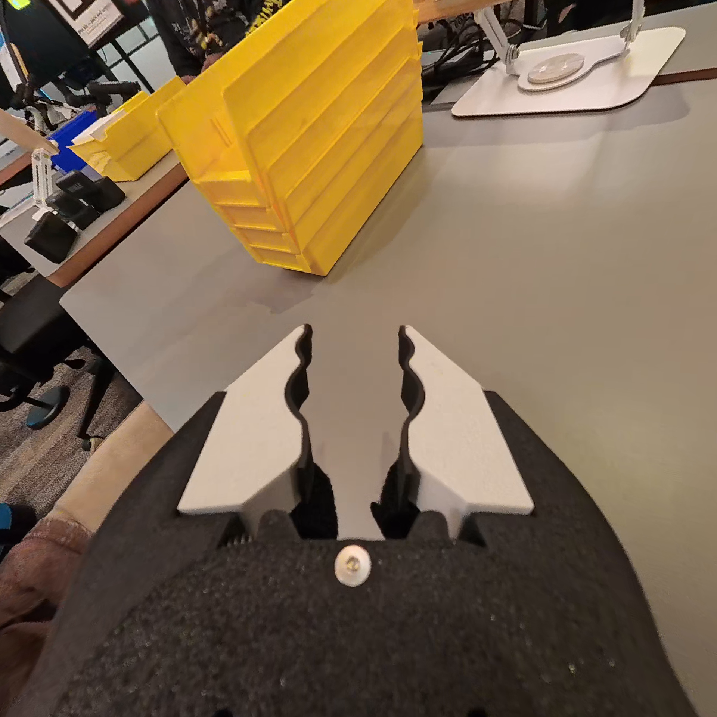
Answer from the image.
Operator: what depth is point (316, 30) at
A. 0.688 m
B. 0.241 m
C. 0.407 m
D. 1.162 m
Robot: B.
Operator: what's the gap in depth from point (84, 258) to point (60, 326)
A. 0.575 m
B. 0.300 m
Robot: B.
Operator: Work out how far point (30, 55) is from the camera's viewpoint.
A. 5.508 m
B. 2.290 m
C. 3.551 m
Robot: B.
Operator: distance from camera to the grey table located at (543, 271)?
A. 0.144 m
B. 0.254 m
Robot: B.
Operator: Which one is deeper in the image, point (266, 247) or point (106, 225)?
A. point (106, 225)
B. point (266, 247)
Robot: A.
